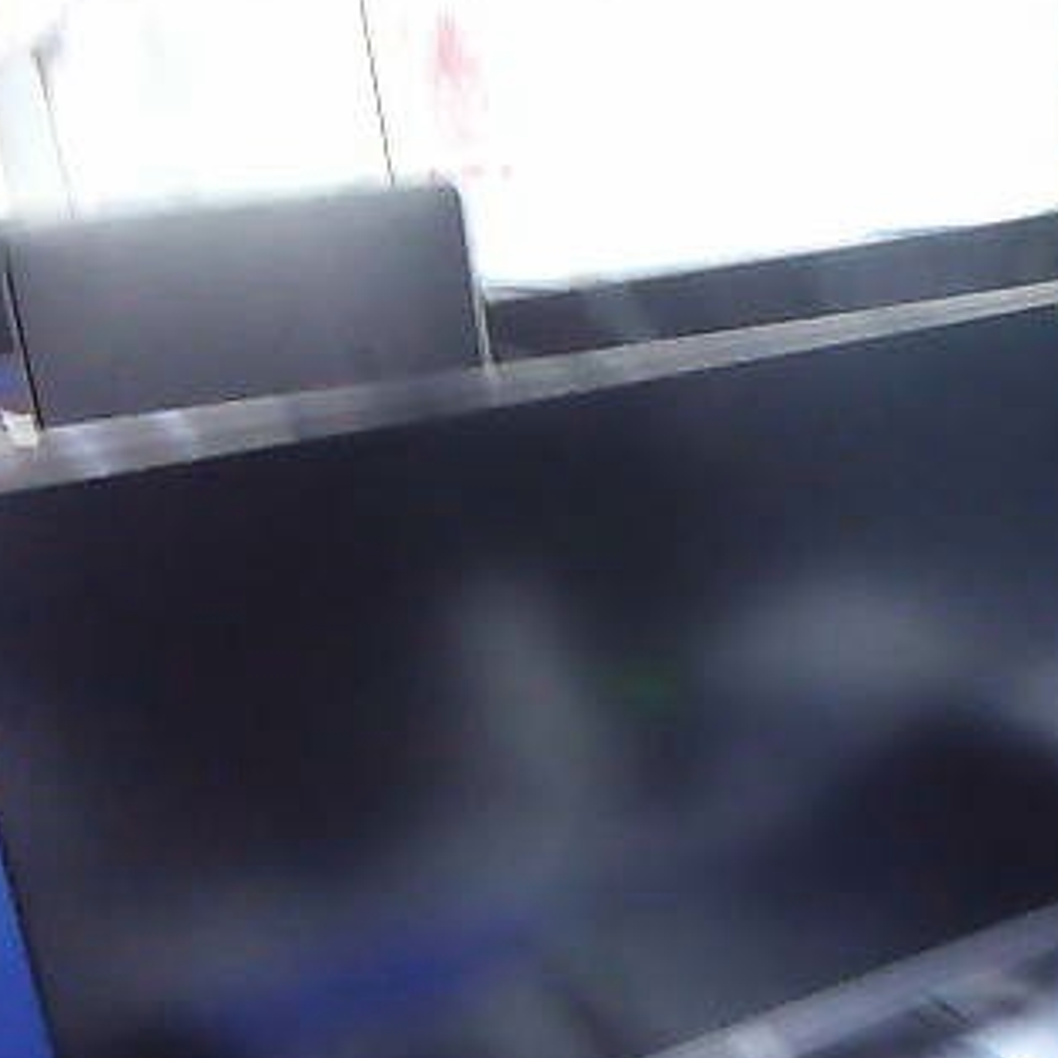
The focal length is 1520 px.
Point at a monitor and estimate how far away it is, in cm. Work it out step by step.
Position in the image: (187, 304)
Endpoints: (22, 328), (469, 266)
Size in pixels = √((469 − 22)² + (328 − 266)²) = 451 px
Real size ≈ 27.5 cm
Distance from the camera = focal length × real size / size in pixels = 1520 × 27.5 / 451 = 92.7 cm
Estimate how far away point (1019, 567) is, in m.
0.789
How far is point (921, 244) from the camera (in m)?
1.019
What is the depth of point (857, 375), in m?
0.708
